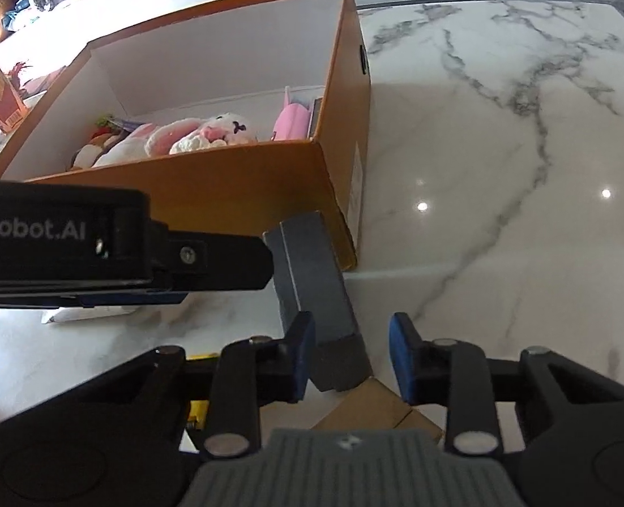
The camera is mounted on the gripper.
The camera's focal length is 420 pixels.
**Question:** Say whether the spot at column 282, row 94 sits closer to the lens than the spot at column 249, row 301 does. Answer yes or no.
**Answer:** no

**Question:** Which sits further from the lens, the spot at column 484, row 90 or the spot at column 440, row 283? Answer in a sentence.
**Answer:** Of the two, the spot at column 440, row 283 and the spot at column 484, row 90, the farther is the spot at column 484, row 90.

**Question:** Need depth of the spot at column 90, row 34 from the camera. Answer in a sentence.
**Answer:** In camera coordinates, the spot at column 90, row 34 has a depth of 1671 mm.

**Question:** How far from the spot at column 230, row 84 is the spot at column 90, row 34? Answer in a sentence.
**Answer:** The vector from the spot at column 90, row 34 to the spot at column 230, row 84 has a length of 1838 mm.

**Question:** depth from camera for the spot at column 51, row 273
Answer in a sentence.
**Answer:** The spot at column 51, row 273 appears at a camera distance of 81 mm.

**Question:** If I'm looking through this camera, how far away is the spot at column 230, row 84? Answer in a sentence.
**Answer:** Seen from the camera, the spot at column 230, row 84 lies at a depth of 412 mm.

